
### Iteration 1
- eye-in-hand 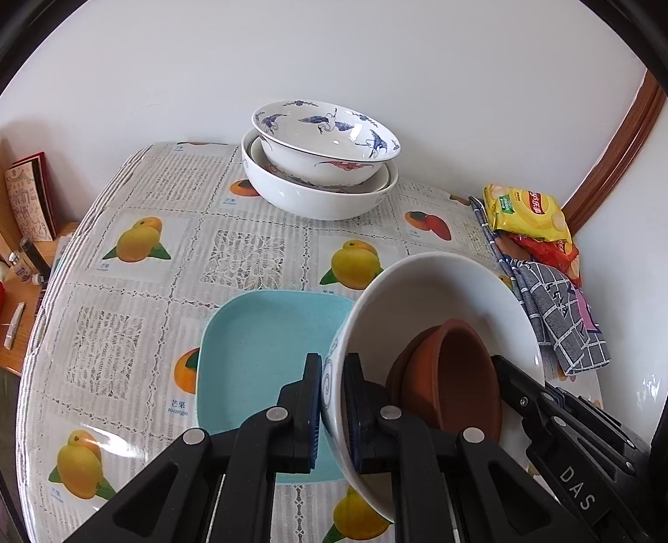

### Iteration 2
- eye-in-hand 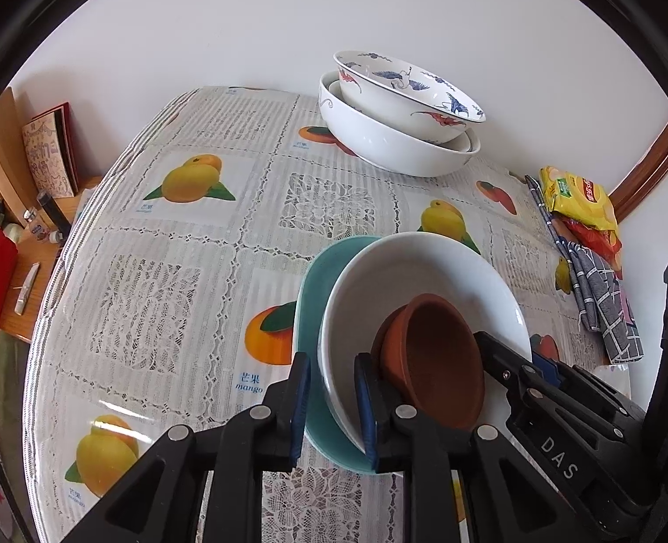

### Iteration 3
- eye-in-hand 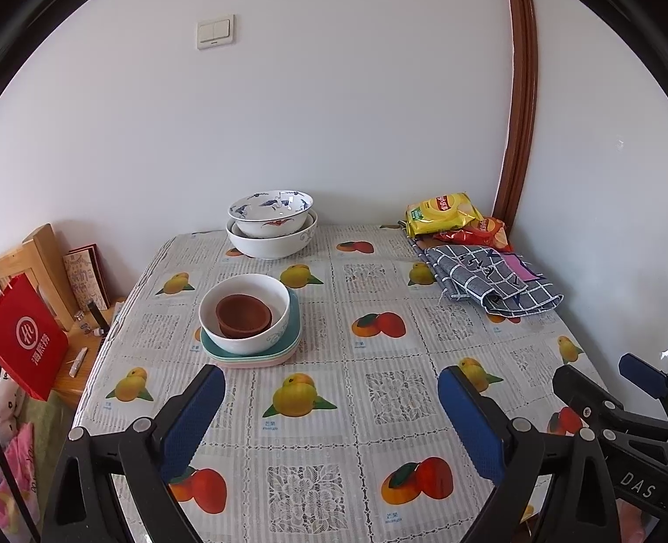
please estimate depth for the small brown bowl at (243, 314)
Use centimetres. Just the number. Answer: 34.0
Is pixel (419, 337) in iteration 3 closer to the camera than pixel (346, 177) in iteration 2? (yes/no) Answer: No.
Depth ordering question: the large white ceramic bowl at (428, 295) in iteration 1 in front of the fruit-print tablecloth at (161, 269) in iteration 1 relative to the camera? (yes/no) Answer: Yes.
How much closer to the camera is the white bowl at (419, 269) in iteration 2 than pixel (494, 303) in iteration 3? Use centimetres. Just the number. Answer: 27.4
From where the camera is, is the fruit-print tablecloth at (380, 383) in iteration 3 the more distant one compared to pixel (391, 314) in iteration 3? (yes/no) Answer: No.
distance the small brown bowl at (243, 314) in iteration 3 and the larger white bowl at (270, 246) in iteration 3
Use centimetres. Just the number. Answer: 18.7
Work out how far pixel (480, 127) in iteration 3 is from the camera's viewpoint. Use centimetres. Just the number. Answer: 60.2
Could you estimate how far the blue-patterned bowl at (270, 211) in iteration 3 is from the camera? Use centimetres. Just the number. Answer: 62.0
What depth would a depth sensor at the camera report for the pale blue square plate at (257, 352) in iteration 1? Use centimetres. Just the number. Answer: 20.1
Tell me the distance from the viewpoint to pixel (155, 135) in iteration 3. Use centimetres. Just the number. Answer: 50.6
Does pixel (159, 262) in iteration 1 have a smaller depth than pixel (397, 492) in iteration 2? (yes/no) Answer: No.
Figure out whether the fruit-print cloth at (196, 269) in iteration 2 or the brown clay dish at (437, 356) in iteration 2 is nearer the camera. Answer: brown clay dish
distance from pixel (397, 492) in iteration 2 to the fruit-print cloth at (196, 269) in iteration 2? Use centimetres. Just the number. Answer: 20.8
